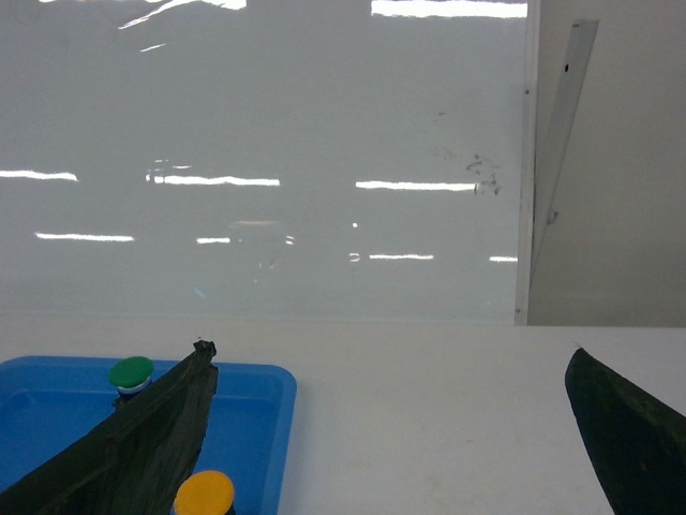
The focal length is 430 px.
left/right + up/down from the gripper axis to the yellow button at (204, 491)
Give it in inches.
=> It's 4.3 inches left and 7.8 inches down.
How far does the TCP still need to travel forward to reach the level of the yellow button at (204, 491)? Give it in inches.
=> It's 3.7 inches.
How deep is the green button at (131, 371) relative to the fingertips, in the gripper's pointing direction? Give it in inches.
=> About 8.0 inches, forward only.
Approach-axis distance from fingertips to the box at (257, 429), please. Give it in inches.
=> The box at (257, 429): 8.2 inches.
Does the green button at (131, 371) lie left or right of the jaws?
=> Left for the green button at (131, 371).
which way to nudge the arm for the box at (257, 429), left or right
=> My answer: left.
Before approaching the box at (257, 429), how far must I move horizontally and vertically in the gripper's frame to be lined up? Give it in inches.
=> It's 4.1 inches left and 11.0 inches down in the gripper's frame.
